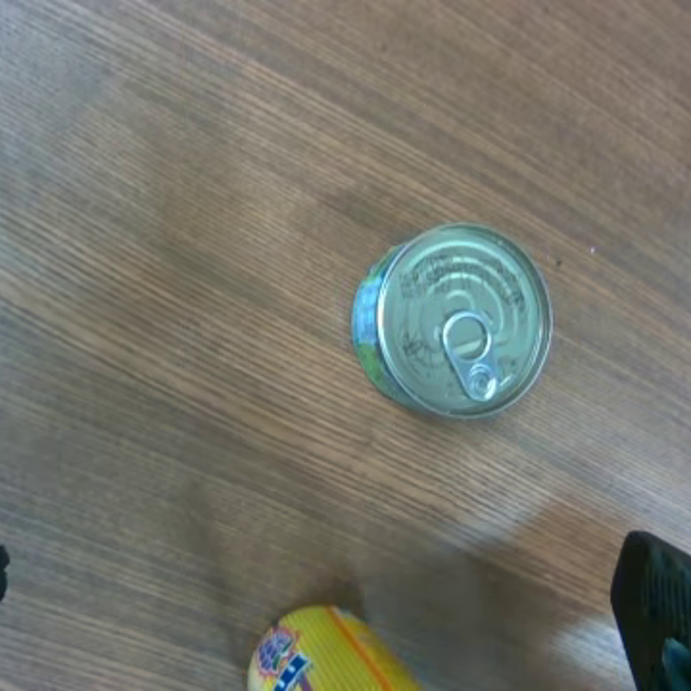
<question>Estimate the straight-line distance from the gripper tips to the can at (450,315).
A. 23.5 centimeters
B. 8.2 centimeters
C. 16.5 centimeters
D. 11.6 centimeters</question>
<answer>C</answer>
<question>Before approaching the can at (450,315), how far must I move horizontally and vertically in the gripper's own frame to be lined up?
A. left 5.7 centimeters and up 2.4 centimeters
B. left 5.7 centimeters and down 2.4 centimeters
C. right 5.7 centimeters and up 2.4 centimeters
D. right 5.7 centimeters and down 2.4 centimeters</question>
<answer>D</answer>
